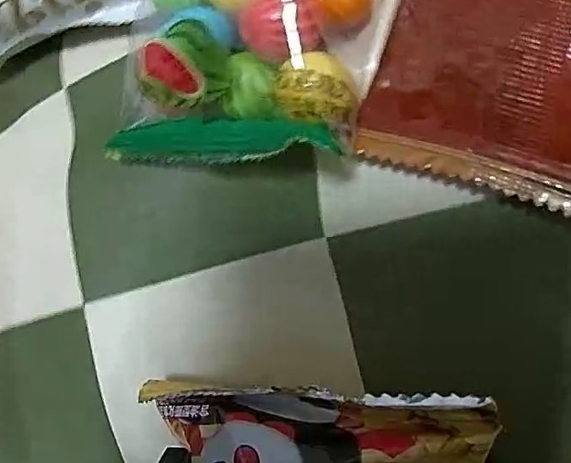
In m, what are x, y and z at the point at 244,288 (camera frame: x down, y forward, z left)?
(0.016, 0.151, 0.012)

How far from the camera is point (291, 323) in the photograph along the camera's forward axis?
14.5 centimetres

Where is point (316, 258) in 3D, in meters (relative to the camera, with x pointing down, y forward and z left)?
(0.007, 0.144, -0.009)

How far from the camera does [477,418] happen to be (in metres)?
0.083

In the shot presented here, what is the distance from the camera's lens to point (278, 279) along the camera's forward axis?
147 mm

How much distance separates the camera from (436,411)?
8.5 cm

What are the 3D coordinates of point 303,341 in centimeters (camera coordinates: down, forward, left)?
(3.1, 14.3, -0.5)

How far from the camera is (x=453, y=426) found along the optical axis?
0.084 meters

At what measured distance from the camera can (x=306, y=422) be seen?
91 mm

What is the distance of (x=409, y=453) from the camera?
0.087 meters

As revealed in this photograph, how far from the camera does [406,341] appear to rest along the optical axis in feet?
0.438

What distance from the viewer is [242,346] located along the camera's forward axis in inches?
5.88
